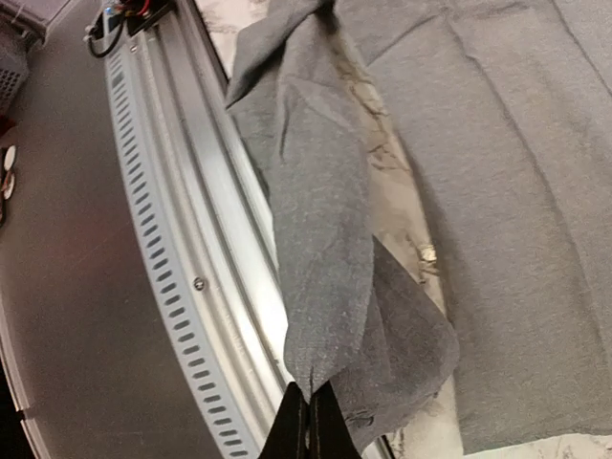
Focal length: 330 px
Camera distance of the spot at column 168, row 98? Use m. 0.278 m
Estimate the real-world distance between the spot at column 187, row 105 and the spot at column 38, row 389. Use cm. 43.5 cm
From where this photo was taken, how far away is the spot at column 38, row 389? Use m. 0.326 m
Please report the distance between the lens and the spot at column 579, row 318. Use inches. 6.0 in
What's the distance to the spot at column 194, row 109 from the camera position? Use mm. 265 mm
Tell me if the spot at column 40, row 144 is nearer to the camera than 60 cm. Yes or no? yes
